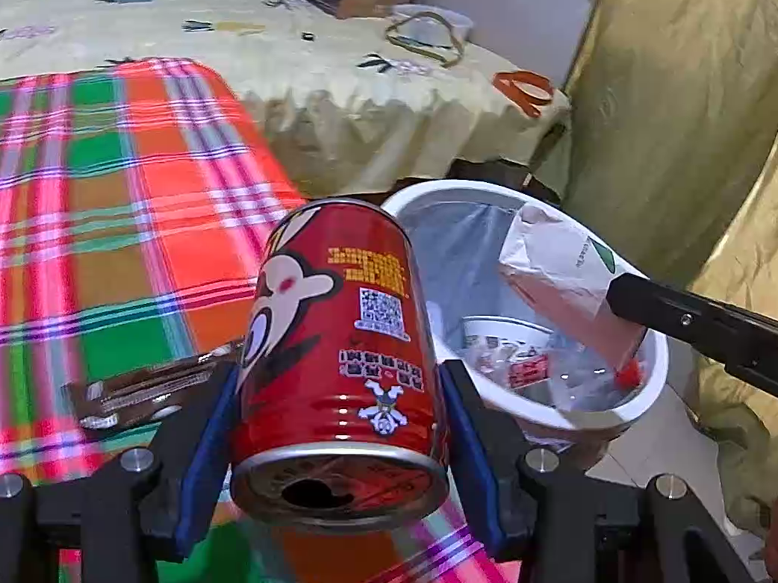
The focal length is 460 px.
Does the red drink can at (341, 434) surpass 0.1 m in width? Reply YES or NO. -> NO
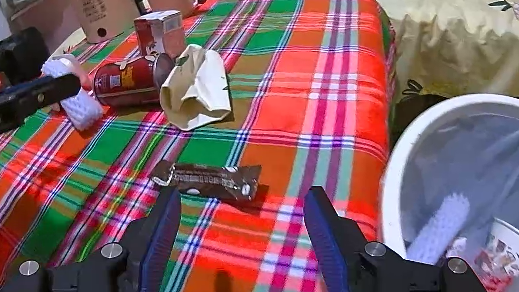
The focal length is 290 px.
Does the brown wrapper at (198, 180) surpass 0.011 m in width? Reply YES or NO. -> YES
